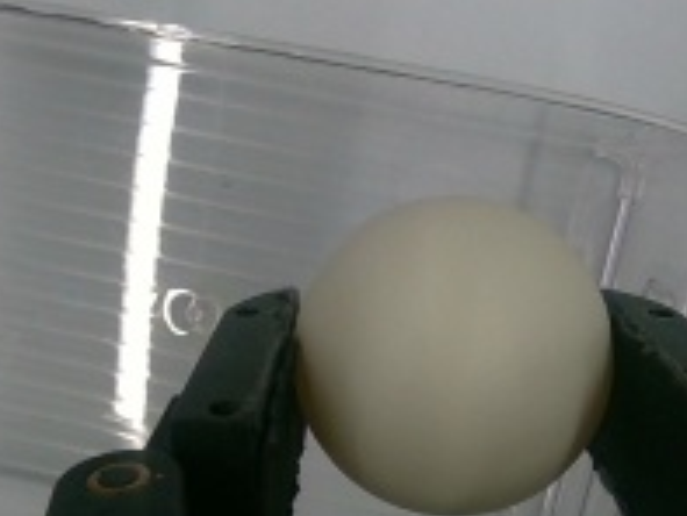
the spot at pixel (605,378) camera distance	8.0 cm.
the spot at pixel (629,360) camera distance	7.8 cm.
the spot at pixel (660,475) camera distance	6.9 cm.
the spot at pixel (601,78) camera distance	22.9 cm.
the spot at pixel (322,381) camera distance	8.0 cm.
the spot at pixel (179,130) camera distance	24.6 cm.
